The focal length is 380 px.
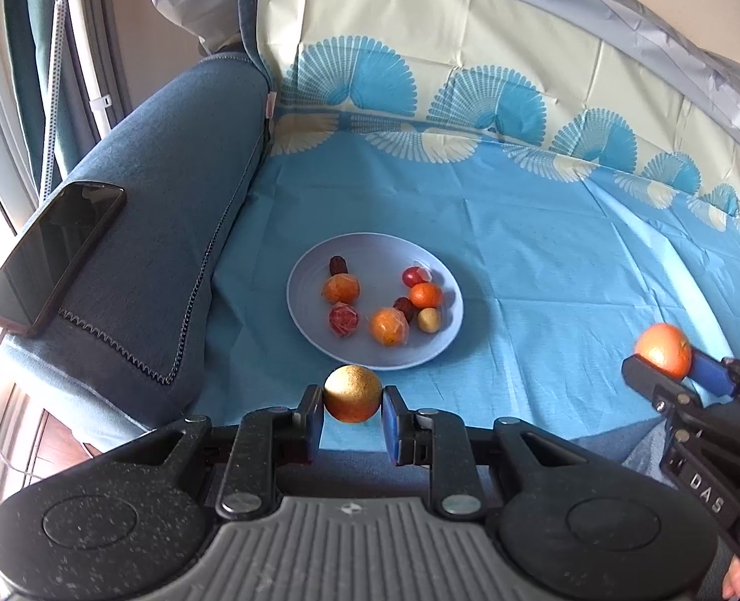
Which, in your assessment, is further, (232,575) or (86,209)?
(86,209)

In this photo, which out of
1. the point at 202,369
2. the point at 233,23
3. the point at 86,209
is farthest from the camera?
the point at 233,23

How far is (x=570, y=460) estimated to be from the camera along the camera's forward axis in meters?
0.075

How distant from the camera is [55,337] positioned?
192 millimetres

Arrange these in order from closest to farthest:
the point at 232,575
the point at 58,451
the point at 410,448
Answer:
1. the point at 232,575
2. the point at 410,448
3. the point at 58,451

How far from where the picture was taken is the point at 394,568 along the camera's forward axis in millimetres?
45

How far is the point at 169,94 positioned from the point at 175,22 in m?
0.251

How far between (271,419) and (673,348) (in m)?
0.194

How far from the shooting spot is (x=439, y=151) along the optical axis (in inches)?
27.00

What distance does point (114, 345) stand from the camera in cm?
22.9

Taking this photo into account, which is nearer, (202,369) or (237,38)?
(202,369)

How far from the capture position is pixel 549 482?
6.3 cm

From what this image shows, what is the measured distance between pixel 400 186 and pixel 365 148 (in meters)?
0.129

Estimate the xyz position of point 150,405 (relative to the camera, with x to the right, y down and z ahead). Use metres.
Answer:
(-0.179, 0.086, 0.260)

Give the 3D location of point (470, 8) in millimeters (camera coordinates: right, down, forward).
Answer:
(200, -563, 540)

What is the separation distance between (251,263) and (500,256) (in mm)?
344

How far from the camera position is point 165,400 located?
27.6 centimetres

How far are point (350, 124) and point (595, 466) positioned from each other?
0.744 m

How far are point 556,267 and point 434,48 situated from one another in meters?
0.469

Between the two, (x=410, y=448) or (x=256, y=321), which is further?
(x=256, y=321)

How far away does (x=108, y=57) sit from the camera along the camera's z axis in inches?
24.74

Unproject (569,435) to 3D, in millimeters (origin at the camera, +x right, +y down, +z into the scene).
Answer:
(217, 144, 345)

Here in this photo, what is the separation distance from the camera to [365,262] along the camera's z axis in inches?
18.19
